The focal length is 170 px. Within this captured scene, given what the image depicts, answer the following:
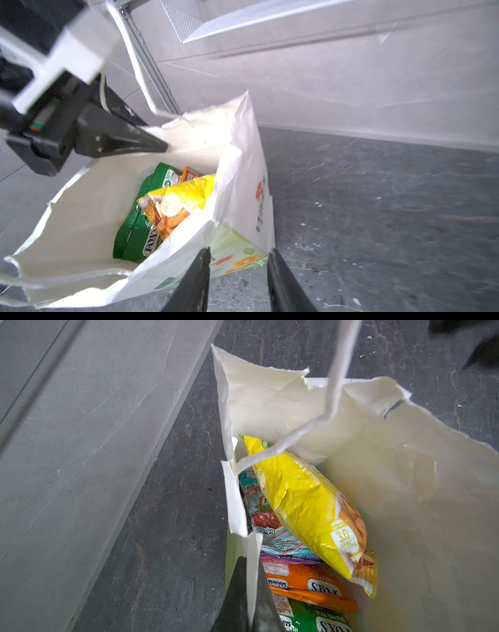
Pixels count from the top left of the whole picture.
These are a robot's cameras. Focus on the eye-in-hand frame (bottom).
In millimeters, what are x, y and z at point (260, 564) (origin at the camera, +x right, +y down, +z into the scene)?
(5, 41, 79)

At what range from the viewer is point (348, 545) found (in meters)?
0.112

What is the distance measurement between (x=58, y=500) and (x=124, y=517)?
123 millimetres

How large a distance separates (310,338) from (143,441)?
1.519ft

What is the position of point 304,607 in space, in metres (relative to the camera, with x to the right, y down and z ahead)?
(0.051, 0.119, 0.159)

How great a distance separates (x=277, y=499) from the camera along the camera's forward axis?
0.138 meters

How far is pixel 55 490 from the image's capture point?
0.310m

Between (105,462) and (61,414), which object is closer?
(61,414)

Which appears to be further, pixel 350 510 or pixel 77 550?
pixel 77 550

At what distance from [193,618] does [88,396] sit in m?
0.422

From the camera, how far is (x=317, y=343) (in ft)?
1.326

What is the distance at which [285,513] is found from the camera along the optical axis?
0.433 feet

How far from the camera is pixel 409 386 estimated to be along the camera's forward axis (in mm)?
331

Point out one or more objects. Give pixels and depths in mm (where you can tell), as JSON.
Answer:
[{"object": "yellow chip bag", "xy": [305, 503], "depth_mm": 128}, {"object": "white cord handle", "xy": [334, 382]}]

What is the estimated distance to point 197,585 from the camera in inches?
13.20

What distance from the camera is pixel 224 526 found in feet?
1.149

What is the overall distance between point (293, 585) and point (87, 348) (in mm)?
446

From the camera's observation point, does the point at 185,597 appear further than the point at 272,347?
No
